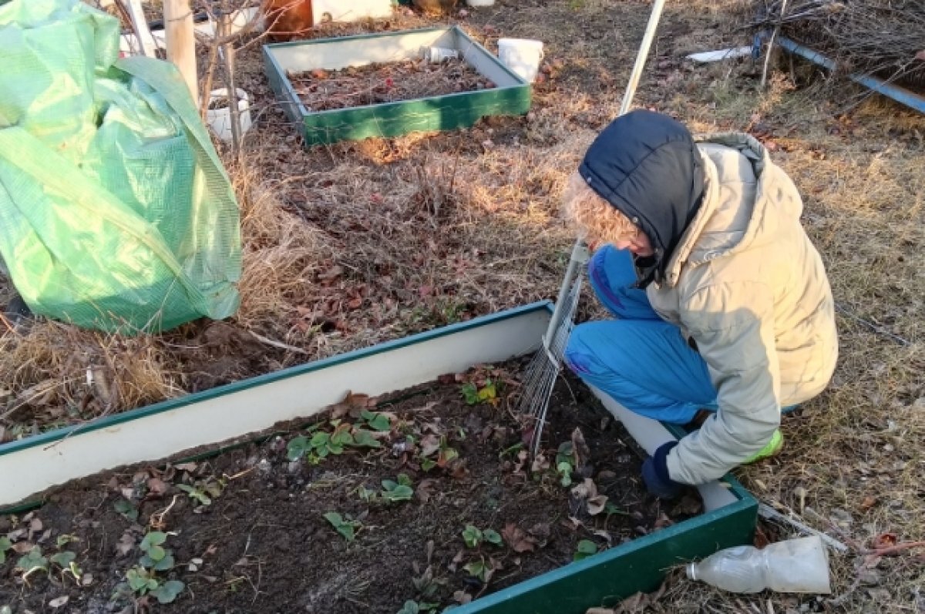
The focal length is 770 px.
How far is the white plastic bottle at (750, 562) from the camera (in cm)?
210.9
